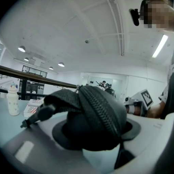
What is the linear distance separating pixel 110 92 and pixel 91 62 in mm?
3073

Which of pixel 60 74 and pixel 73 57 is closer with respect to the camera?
pixel 73 57

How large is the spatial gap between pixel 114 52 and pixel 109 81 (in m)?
2.670

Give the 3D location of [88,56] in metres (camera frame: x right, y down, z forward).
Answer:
(0.079, -2.475, 3.769)

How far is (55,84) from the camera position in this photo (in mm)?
744

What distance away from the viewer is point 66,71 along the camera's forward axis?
5.051 m

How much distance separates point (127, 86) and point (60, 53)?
18.288 ft

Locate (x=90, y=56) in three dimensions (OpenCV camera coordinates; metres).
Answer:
(0.236, -2.419, 3.663)

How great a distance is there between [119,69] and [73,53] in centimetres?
375.9

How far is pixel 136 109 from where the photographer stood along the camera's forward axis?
0.357 feet

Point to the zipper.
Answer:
[103,109]

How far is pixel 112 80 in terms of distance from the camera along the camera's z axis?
444.0cm

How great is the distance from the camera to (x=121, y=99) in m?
3.134

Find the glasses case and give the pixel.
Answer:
(95, 116)

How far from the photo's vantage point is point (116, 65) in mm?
2628

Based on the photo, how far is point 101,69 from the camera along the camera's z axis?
10.457 feet

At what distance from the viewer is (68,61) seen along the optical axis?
16.187 ft

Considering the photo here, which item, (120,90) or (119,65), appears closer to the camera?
(119,65)

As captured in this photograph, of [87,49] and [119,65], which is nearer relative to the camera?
[119,65]
